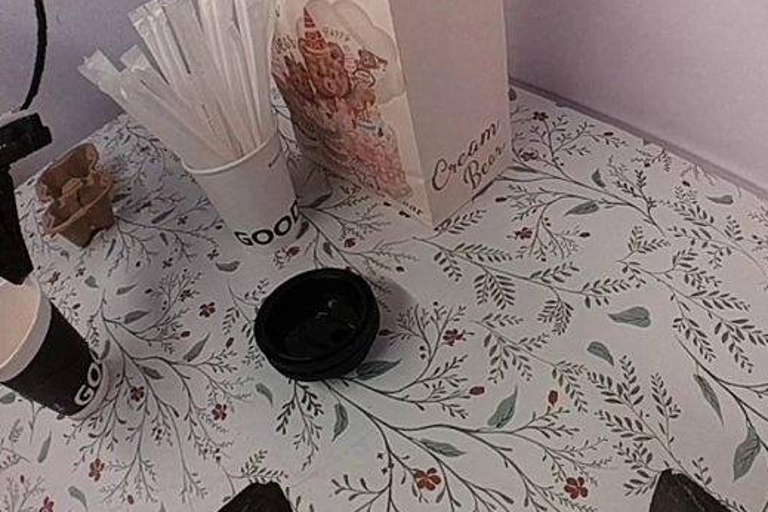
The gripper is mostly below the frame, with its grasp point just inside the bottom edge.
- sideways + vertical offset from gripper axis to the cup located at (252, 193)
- Shift 165 mm left and 30 mm down.
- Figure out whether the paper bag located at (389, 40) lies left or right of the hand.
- I'd say left.
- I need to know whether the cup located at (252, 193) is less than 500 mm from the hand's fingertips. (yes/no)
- Yes.
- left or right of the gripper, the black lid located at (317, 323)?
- Looks like left.
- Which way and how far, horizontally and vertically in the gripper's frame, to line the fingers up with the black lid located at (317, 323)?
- It's 106 mm left and 115 mm down.
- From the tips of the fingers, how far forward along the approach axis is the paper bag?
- Something like 277 mm.
